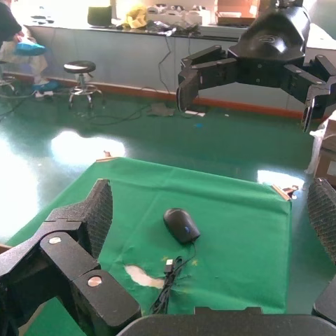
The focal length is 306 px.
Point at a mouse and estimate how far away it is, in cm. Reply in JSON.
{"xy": [181, 225], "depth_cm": 67.8}
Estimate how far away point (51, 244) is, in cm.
10.2
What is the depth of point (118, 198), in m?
0.801
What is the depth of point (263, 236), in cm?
70.2
